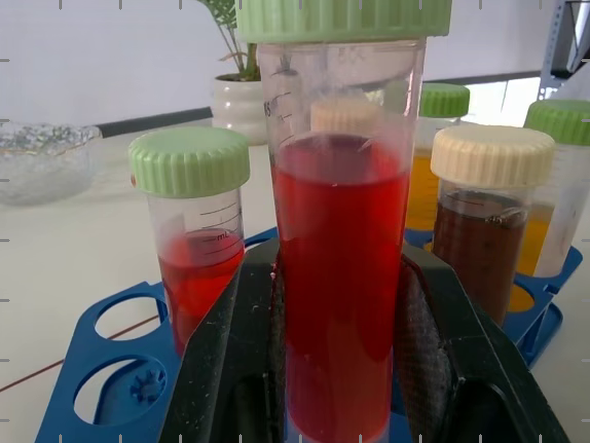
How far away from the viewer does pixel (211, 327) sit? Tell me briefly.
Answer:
6.5 centimeters, roughly.
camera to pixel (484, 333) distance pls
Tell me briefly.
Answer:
It's about 6.2 centimeters away.
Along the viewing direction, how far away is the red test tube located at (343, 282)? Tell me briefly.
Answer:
Roughly 7.4 centimeters from the viewpoint.
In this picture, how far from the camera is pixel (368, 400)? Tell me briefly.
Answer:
Maybe 8.7 centimeters.
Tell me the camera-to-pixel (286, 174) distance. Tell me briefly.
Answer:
Pixel (286, 174) sits about 7.1 centimeters away.
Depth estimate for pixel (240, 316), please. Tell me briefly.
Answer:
6.3 centimeters or so.
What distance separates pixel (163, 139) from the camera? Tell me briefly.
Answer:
About 12.1 centimeters from the camera.
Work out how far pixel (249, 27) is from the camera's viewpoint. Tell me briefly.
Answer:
6.1 centimeters from the camera.
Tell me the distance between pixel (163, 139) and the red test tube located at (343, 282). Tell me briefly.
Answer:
Somewhere around 7.7 centimeters.
